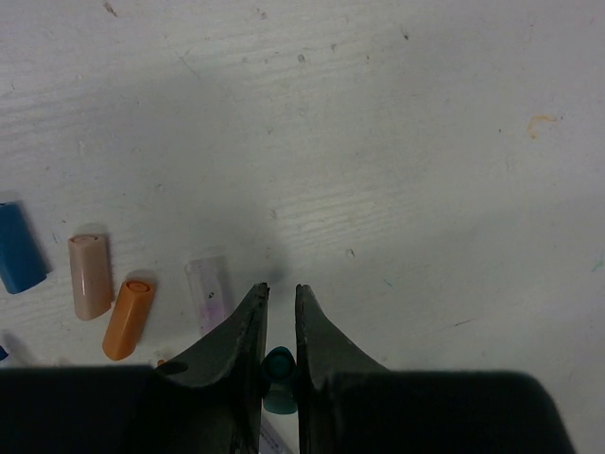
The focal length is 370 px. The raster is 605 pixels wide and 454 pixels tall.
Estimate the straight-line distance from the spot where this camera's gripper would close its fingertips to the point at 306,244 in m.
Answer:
0.03

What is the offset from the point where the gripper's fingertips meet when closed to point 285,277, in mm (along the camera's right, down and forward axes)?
(-2, -3, 17)

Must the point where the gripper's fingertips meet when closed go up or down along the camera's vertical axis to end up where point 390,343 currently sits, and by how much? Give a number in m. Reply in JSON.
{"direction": "down", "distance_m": 0.035}

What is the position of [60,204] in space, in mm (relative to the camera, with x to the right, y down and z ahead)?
(-91, -9, 133)

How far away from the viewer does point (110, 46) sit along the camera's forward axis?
4.82 inches

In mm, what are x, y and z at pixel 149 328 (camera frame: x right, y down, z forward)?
(-68, 42, 157)

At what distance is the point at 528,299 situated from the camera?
0.686 feet

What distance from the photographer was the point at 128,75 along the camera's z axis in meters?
0.13

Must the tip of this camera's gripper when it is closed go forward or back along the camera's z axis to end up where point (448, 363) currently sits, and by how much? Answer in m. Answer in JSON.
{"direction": "forward", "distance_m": 0.060}

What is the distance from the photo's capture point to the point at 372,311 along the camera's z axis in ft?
0.60

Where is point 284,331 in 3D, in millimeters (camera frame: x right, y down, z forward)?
(-12, 48, 174)

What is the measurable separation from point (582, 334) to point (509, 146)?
143 millimetres

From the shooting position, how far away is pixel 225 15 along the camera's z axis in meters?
0.13

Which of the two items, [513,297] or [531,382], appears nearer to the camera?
[531,382]

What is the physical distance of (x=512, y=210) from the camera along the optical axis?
0.19 m

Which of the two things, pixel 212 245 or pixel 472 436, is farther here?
pixel 212 245

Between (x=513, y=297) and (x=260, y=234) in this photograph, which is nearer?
(x=260, y=234)

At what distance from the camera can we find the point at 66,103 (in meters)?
0.12

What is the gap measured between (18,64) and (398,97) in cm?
13.6

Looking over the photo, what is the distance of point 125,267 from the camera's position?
0.15 metres

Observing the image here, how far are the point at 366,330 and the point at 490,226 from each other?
82 millimetres

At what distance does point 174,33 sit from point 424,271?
0.489ft

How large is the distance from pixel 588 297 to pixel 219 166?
0.752 feet

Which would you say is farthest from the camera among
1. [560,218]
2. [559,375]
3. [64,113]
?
[559,375]

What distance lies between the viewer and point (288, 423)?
7.37 inches

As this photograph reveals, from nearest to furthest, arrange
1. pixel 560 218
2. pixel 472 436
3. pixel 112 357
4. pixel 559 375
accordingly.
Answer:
pixel 472 436 < pixel 112 357 < pixel 560 218 < pixel 559 375
